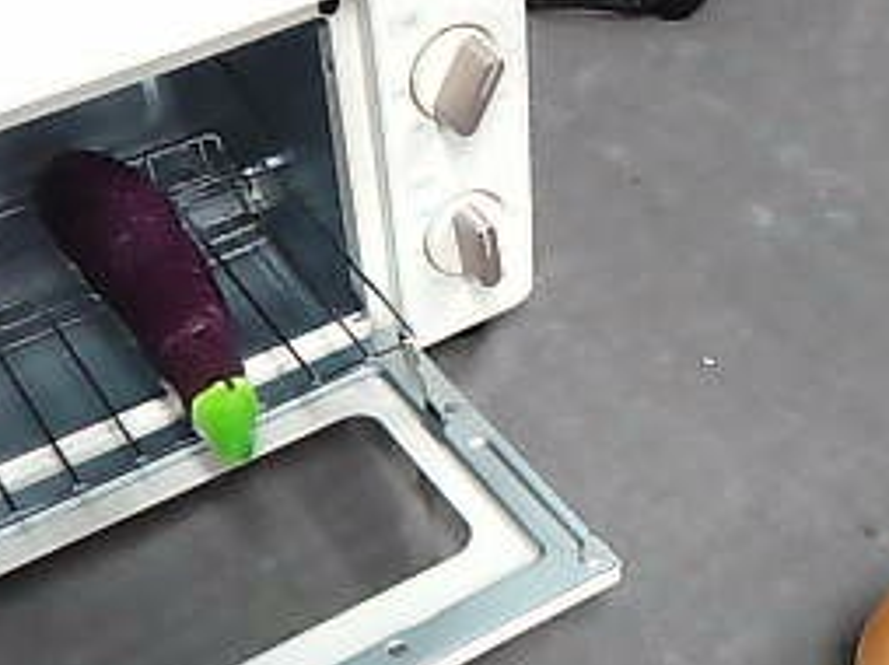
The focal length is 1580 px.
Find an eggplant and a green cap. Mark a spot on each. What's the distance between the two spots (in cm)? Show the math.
Eggplant: pixel (110, 222), depth ≈ 58.2 cm
Green cap: pixel (229, 407), depth ≈ 54.4 cm
Gap in the image plane ≈ 8.6 cm
Depth gap = 58.2 - 54.4 = 3.8 cm
Distance = √(gap in the image plane² + depth gap²) = √(8.6² + 3.8²) = 9.4 cm
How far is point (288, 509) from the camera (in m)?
0.643
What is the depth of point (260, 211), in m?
0.699
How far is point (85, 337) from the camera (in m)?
0.659
